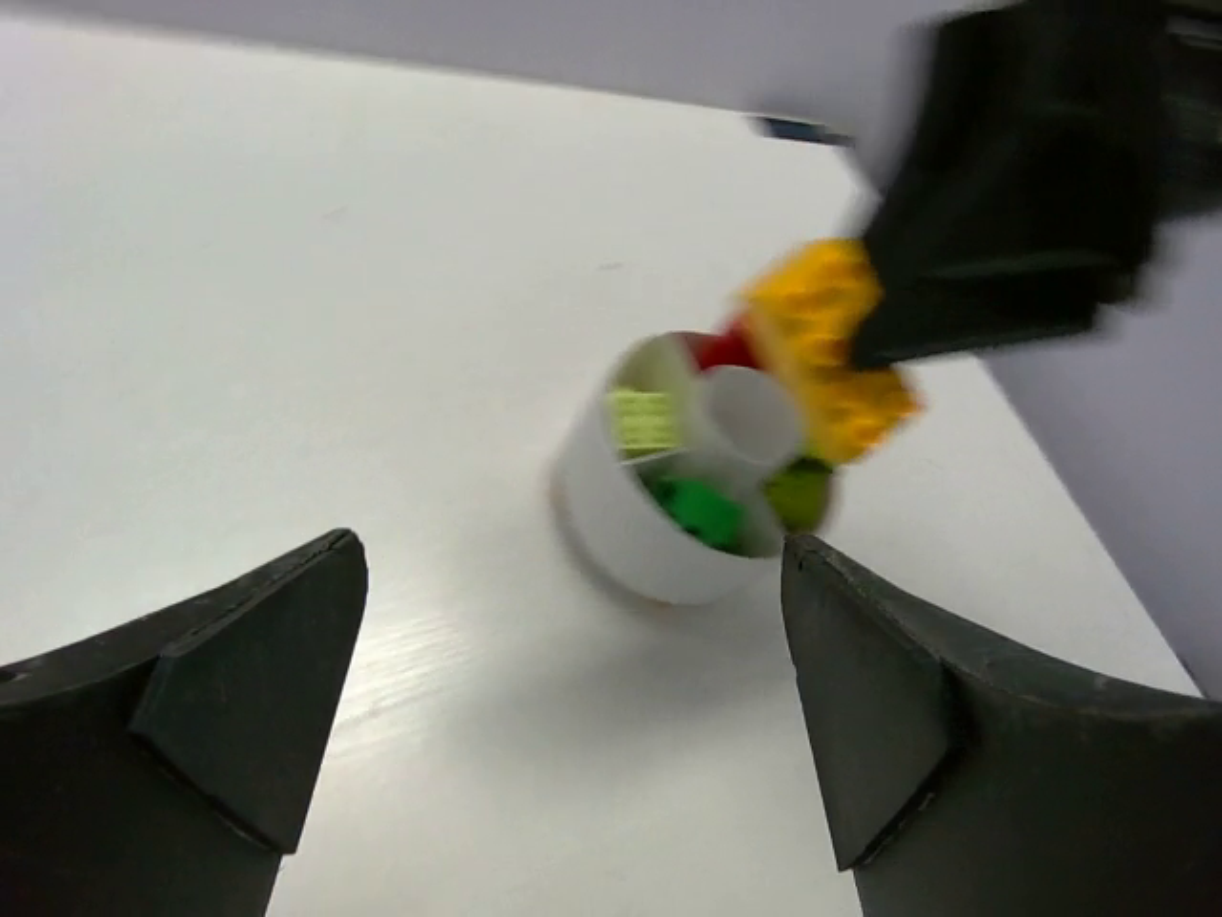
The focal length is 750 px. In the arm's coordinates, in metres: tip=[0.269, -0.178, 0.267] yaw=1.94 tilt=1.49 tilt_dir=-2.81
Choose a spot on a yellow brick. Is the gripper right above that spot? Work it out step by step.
Yellow brick: at (818, 304)
Where the gripper would land: (356, 783)
Gap right in the picture ≈ 0.077 m
Gap up in the picture ≈ 0.098 m
Picture right, in the arm's axes = (cos(yaw), sin(yaw)) = (cos(1.94), sin(1.94)) = (-0.361, 0.933)
Picture up, in the arm's axes = (-sin(yaw), cos(yaw)) = (-0.933, -0.361)
Move = gap right × picture right + gap up × picture up = 0.077 × (-0.361, 0.933) + 0.098 × (-0.933, -0.361) = (-0.119, 0.036) m
Target = tip + move = (0.269, -0.178) + (-0.119, 0.036) = (0.150, -0.142) m
Distance to move = √((-0.119)² + 0.036²) = 0.124 m
Lined up (within 0.02 m)? 0.124 ≥ 0.02, so no
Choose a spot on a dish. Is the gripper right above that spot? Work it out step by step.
Dish: at (621, 514)
Where the gripper would land: (356, 783)
Gap right in the picture ≈ 0.105 m
Gap up in the picture ≈ 0.134 m
Picture right, in the arm's axes = (cos(yaw), sin(yaw)) = (cos(1.94), sin(1.94)) = (-0.361, 0.933)
Picture up, in the arm's axes = (-sin(yaw), cos(yaw)) = (-0.933, -0.361)
Move = gap right × picture right + gap up × picture up = 0.105 × (-0.361, 0.933) + 0.134 × (-0.933, -0.361) = (-0.163, 0.050) m
Target = tip + move = (0.269, -0.178) + (-0.163, 0.050) = (0.106, -0.128) m
Distance to move = √((-0.163)² + 0.050²) = 0.170 m
Lined up (within 0.02 m)? 0.170 ≥ 0.02, so no
